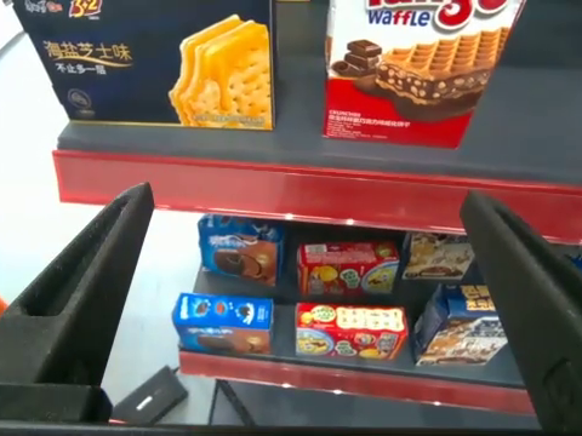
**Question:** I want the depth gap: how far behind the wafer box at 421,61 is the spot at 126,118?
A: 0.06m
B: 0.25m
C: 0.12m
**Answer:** A

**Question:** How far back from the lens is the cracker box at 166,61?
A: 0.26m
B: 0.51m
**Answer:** A

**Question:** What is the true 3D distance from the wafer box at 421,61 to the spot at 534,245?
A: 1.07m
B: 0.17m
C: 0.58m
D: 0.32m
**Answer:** B

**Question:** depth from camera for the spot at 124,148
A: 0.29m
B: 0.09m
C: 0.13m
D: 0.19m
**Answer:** A

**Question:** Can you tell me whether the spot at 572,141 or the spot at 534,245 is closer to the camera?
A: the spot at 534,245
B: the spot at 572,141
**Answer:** A

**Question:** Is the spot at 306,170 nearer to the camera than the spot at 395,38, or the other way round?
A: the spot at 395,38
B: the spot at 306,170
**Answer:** A

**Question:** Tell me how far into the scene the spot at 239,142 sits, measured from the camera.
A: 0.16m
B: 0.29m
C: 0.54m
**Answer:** B

